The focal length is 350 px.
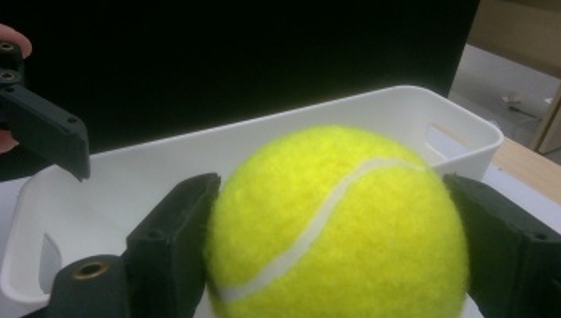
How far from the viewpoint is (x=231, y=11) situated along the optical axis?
0.914 meters

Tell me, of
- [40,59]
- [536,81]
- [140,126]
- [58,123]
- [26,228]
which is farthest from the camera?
[536,81]

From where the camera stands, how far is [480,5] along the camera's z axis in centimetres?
155.9

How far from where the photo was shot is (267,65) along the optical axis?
3.444ft

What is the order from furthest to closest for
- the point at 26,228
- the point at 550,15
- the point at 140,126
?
1. the point at 550,15
2. the point at 140,126
3. the point at 26,228

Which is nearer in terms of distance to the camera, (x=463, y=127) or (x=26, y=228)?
(x=26, y=228)

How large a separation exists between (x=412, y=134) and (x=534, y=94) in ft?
7.244

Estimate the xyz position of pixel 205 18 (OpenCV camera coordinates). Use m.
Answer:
(-0.188, -0.356, 0.897)

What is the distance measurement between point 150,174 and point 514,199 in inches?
12.20

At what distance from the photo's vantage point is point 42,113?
0.139 metres

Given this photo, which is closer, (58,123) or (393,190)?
(393,190)

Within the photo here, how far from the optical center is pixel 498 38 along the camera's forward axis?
153.1 centimetres

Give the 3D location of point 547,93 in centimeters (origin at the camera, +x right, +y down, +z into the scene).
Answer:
(160.1, -39.7, 199.0)

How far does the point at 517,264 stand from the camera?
2.27 inches

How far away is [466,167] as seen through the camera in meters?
0.209

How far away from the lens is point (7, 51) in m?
0.162

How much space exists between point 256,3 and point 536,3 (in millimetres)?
1196

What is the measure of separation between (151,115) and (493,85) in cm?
204.3

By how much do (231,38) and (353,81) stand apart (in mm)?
490

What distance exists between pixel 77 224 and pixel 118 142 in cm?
85.7

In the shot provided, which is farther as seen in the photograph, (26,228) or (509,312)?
(26,228)

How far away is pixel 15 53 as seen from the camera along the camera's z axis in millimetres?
163

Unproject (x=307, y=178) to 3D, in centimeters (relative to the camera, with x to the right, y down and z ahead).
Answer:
(0.5, 0.4, 6.1)
